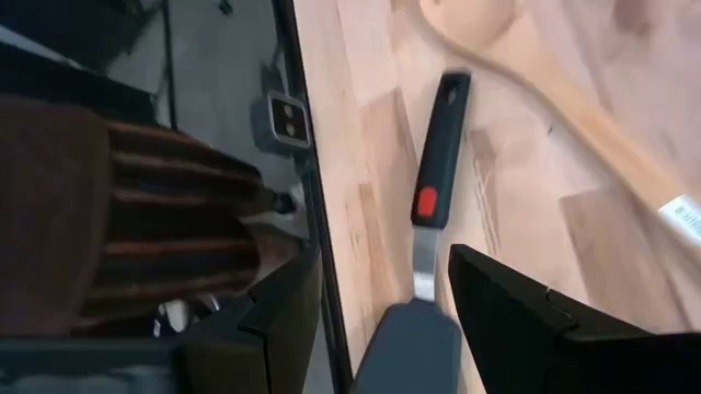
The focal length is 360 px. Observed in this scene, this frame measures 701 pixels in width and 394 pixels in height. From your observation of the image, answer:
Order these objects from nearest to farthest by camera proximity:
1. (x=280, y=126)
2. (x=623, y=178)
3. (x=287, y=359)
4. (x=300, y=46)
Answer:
1. (x=287, y=359)
2. (x=623, y=178)
3. (x=280, y=126)
4. (x=300, y=46)

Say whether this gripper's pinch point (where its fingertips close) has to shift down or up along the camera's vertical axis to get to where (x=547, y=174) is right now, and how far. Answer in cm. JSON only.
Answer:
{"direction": "up", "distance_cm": 3.4}

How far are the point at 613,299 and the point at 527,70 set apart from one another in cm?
15.4

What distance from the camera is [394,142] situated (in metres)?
0.29

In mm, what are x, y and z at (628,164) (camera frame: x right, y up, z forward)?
(159, 20, 205)

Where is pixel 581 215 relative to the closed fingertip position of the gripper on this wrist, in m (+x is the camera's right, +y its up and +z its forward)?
(0.130, 0.008, 0.111)

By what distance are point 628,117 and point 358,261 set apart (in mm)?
213

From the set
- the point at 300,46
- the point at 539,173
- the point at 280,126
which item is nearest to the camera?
the point at 539,173

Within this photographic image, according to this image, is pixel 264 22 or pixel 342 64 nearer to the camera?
pixel 342 64

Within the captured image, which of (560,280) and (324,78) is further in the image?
(324,78)

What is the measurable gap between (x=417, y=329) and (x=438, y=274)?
0.144 feet

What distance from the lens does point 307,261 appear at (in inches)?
3.62

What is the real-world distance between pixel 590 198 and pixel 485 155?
0.07m

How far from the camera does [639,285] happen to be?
0.662 ft

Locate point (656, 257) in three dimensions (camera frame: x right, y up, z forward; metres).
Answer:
(0.170, -0.034, 0.199)

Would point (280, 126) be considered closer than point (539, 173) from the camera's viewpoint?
No

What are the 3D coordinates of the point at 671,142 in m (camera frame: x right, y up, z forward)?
(0.178, 0.031, 0.198)

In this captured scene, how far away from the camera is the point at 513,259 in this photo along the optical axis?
239 millimetres

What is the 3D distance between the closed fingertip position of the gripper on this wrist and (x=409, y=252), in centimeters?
17.5

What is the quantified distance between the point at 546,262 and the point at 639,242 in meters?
0.05

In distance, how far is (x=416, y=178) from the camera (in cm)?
25.5

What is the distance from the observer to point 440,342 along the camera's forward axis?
0.25 meters

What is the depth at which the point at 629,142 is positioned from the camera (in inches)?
8.16

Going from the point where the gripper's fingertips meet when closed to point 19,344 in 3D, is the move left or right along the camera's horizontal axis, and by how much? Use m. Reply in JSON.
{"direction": "left", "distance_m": 0.043}

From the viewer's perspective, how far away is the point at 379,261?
29.4 cm

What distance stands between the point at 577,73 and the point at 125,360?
271 mm

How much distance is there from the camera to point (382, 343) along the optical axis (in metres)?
0.26
